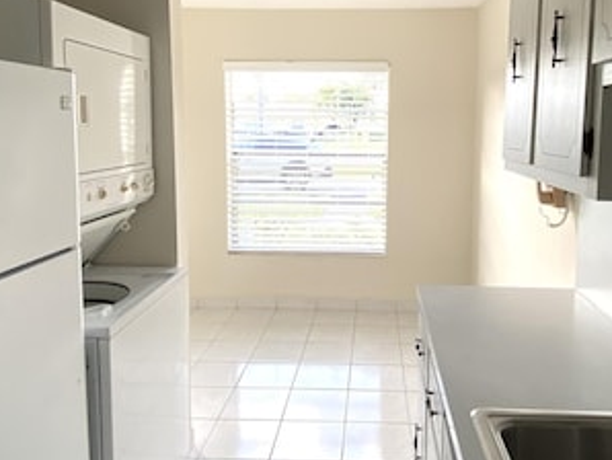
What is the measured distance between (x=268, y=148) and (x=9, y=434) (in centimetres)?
340

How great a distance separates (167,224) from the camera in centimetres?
264

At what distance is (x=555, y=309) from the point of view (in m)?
2.03

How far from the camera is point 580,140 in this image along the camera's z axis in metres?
1.38

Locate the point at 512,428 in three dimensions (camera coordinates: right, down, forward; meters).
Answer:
(0.47, 0.44, 1.28)

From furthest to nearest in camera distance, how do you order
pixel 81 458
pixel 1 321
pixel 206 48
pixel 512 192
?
pixel 206 48 > pixel 512 192 > pixel 81 458 > pixel 1 321

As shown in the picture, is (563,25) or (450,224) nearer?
(563,25)

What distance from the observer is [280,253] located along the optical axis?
188 inches

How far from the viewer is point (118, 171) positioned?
87.8 inches

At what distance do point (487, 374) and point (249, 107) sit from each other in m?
3.48

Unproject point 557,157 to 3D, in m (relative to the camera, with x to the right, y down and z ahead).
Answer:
(0.73, -0.21, 1.57)

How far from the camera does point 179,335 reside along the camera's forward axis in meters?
2.55

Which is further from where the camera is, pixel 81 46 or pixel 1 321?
pixel 81 46

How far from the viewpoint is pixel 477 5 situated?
13.3ft

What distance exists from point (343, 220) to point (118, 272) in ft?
7.88

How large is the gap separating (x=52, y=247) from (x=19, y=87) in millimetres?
429

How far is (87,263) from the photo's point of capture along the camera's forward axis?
2.65 metres

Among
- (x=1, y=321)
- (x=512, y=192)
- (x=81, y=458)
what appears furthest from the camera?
(x=512, y=192)

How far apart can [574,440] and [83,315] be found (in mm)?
1405

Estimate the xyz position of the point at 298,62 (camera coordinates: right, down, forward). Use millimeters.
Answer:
(-41, -1332, 4419)

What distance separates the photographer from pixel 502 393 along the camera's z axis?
4.66ft

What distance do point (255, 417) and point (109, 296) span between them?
124 cm
